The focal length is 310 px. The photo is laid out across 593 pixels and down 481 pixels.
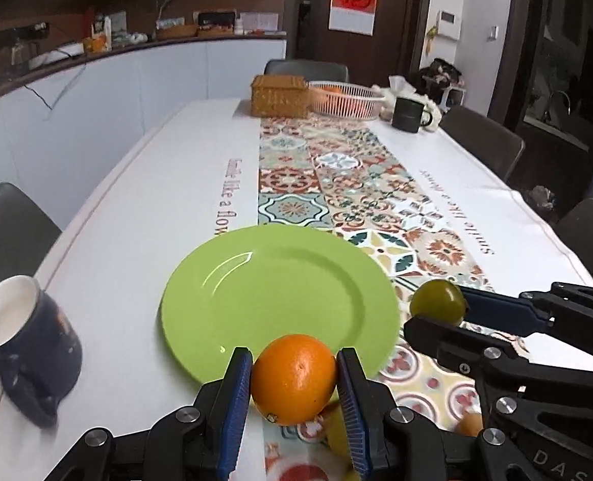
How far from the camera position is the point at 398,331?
257mm

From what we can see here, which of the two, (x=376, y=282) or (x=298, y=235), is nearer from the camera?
(x=376, y=282)

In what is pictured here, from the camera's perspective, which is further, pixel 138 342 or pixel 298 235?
pixel 298 235

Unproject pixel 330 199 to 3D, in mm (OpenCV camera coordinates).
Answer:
(52, -62, 475)

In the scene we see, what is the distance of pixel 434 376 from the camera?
24.4 cm

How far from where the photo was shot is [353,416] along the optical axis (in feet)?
0.275

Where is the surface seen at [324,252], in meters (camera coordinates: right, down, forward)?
(0.031, 0.014, 0.347)

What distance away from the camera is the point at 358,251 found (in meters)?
0.344

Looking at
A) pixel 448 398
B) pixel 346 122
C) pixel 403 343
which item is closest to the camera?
pixel 448 398

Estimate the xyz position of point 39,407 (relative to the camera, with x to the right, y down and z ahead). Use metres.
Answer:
(-0.193, 0.116, 0.148)

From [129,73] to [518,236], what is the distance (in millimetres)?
1908

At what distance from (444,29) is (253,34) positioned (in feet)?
4.482

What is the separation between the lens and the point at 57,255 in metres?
0.335

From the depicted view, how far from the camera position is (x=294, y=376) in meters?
0.103

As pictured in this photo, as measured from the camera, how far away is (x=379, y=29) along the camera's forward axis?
193.1cm

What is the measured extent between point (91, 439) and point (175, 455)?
2.6cm

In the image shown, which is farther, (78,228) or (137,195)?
(137,195)

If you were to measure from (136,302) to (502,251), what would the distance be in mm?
504

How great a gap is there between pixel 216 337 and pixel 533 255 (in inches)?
19.86

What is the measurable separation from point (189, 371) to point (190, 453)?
0.540ft

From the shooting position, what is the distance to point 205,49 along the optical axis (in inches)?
61.42

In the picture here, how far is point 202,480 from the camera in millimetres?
60

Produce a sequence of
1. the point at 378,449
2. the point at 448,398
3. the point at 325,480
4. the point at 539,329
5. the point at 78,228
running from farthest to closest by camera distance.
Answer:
1. the point at 78,228
2. the point at 448,398
3. the point at 325,480
4. the point at 539,329
5. the point at 378,449
